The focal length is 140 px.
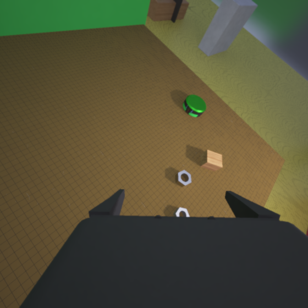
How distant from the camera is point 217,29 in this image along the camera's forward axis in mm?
1952

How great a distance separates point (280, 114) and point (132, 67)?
2.489 metres

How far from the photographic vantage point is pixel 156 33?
2024mm

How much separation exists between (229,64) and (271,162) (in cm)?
239.0

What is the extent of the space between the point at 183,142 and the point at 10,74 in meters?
0.530

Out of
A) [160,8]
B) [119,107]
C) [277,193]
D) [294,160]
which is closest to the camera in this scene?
[119,107]

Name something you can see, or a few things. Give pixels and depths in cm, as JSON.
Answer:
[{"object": "can", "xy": [194, 105], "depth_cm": 51.9}, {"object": "block", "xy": [211, 160], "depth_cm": 43.0}, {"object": "nut", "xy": [185, 176], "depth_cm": 41.1}]

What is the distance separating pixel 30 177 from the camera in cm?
30.5

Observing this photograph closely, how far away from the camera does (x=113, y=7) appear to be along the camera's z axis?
587 mm

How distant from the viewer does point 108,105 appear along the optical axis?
1.471ft

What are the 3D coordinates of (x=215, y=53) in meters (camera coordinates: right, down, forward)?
(0.973, -1.601, 2.284)

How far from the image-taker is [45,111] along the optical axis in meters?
0.377

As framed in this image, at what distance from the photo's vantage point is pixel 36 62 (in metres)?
0.436

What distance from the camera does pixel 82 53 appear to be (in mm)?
513

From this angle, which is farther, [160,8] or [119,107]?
[160,8]

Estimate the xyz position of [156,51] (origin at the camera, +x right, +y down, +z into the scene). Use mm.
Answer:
(11, -471, 662)

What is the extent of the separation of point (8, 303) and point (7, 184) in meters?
0.196

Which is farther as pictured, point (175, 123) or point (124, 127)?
point (175, 123)
